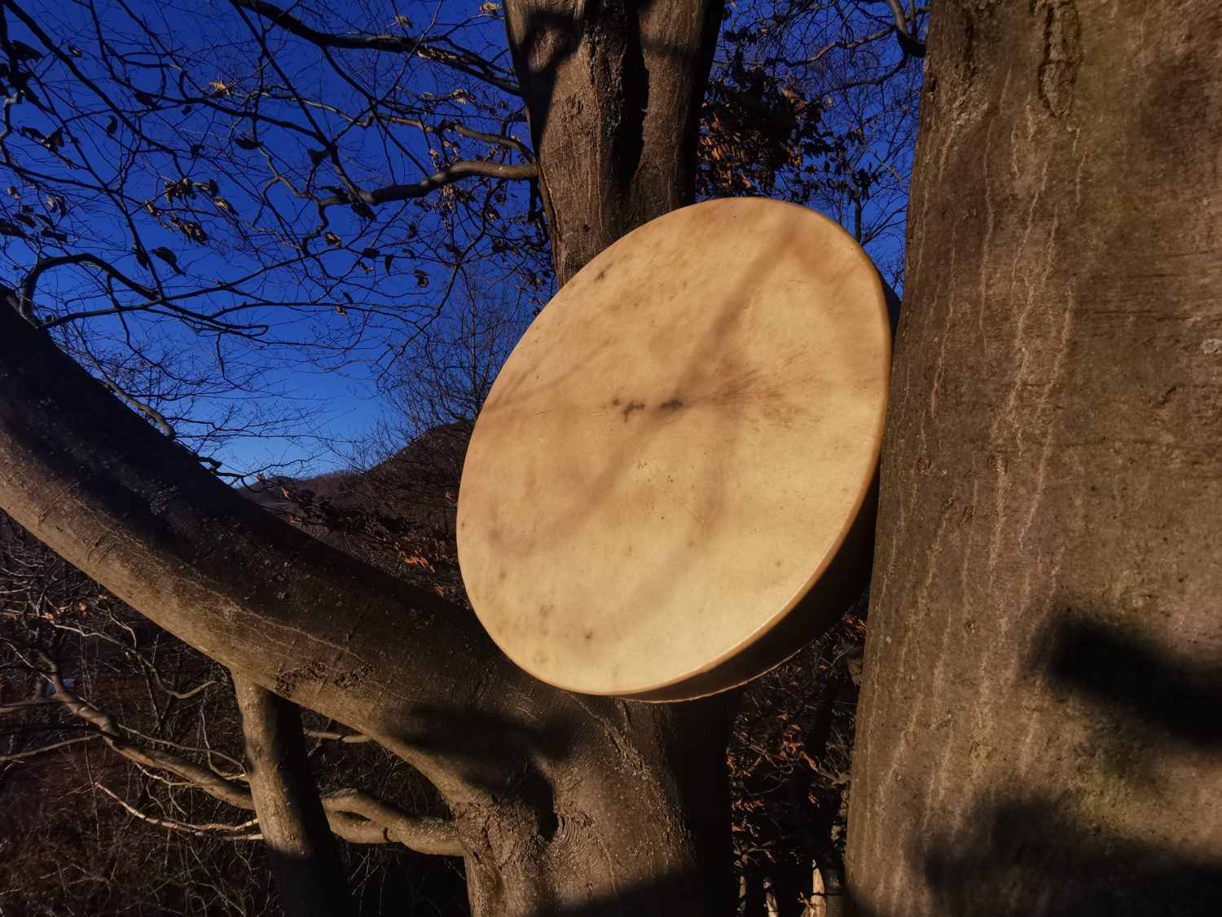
How much is the width of the shaman drum?
a) 15.7in
b) 23.5in
a
Tell me how far into the scene the shaman drum sits, measured from the camera.
a) 40.0in
b) 22.2in
b
